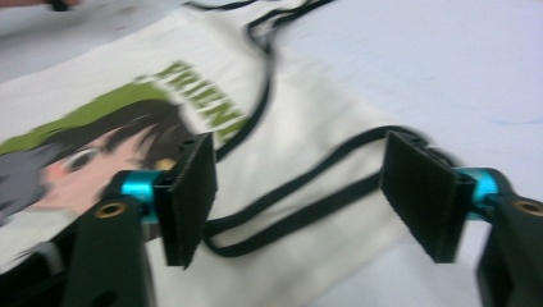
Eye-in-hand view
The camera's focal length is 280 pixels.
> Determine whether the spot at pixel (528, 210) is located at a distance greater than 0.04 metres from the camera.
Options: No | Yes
Yes
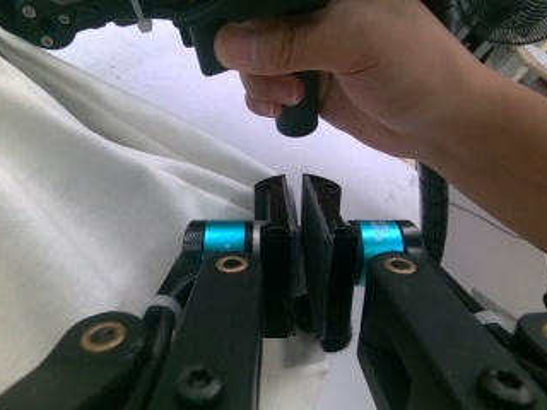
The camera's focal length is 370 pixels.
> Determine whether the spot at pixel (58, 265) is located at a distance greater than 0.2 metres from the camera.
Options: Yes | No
No
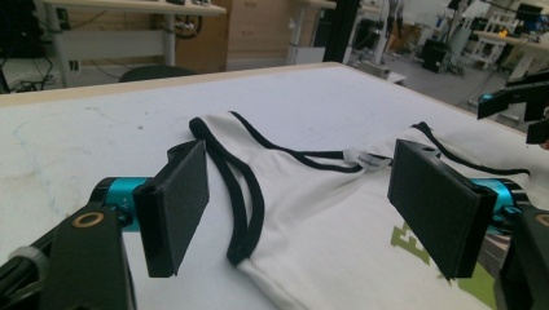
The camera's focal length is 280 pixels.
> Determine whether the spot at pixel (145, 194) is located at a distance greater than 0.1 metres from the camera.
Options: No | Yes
No
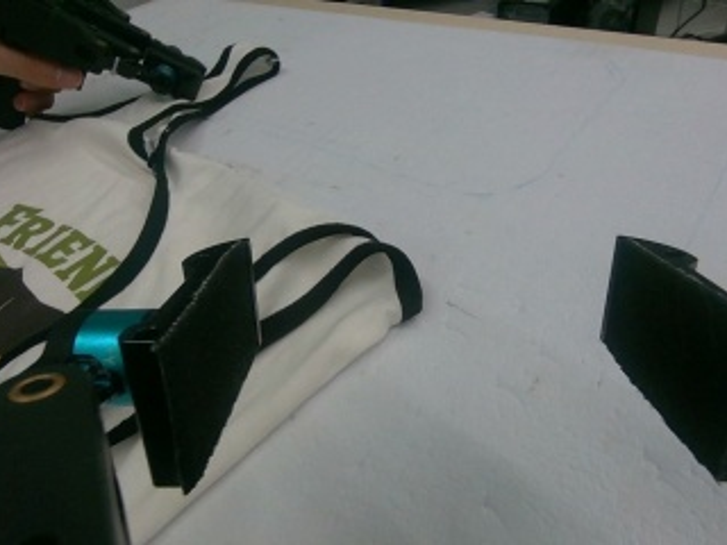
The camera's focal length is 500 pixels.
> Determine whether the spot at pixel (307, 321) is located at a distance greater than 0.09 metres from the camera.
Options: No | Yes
Yes
